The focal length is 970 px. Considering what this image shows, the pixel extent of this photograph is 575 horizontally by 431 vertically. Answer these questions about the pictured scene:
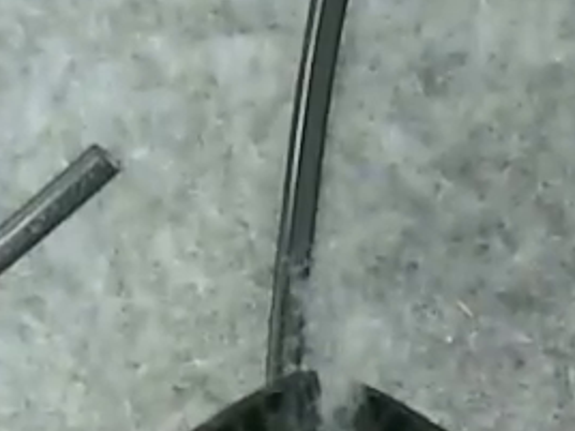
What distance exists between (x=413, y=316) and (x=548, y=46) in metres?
0.045

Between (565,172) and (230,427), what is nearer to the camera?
(230,427)

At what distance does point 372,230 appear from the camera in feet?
0.480

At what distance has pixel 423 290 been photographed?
0.147 metres

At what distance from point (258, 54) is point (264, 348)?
44 mm

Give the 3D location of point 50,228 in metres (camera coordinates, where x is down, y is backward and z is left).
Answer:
(0.002, -0.150, 0.035)

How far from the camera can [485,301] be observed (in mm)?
147

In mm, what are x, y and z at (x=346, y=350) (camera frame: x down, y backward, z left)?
(21, -149, -9)

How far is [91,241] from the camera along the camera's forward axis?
0.491ft

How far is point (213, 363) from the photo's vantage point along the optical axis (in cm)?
15.1

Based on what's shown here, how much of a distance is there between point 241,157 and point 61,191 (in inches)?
1.08

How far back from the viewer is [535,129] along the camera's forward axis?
0.142m

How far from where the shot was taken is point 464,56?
141mm

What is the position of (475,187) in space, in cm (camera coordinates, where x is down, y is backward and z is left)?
(-0.4, -14.4, -2.8)

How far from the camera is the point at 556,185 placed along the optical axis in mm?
143

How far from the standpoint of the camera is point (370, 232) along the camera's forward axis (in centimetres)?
14.6

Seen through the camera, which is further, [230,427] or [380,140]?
[380,140]

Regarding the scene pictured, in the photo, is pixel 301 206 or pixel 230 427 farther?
pixel 301 206

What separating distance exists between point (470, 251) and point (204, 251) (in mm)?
40

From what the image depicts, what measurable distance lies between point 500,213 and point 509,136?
0.038 feet
